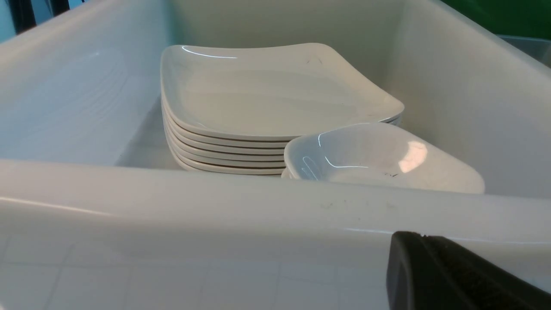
If I'm looking through this camera, how far away is the spot at pixel (390, 135)?
Options: 12.5 inches | 25.7 inches | 17.9 inches | 8.7 inches
12.5 inches

Where along the depth axis is the spot at pixel (465, 221), counting from the camera?
Options: 1.3 inches | 11.3 inches | 5.5 inches | 2.7 inches
5.5 inches

Can you tell me which is farther away, the spot at pixel (385, 155) or the spot at pixel (341, 20)?
Options: the spot at pixel (385, 155) | the spot at pixel (341, 20)
the spot at pixel (341, 20)

Let me know the depth of the spot at pixel (165, 247).
Options: 5.5 inches | 8.1 inches | 3.7 inches | 11.9 inches
5.5 inches

